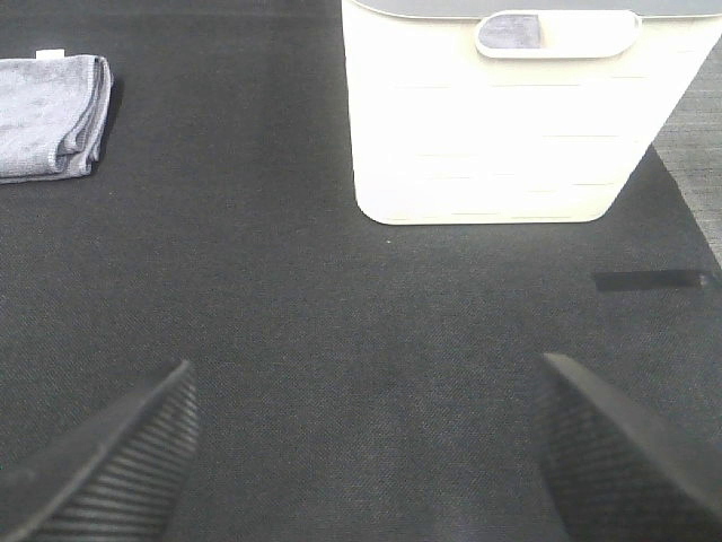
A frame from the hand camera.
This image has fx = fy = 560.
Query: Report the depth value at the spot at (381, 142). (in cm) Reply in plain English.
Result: 39.2 centimeters.
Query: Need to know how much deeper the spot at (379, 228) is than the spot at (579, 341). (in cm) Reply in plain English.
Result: It's 6.4 centimeters deeper.
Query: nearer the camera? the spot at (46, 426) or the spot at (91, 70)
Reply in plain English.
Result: That would be the spot at (46, 426).
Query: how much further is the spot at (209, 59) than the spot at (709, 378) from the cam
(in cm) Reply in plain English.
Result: Roughly 22.5 centimeters.
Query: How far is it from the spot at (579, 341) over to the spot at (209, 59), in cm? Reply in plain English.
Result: My estimate is 47.1 centimeters.
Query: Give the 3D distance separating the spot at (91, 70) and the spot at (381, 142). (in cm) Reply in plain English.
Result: My estimate is 33.8 centimeters.
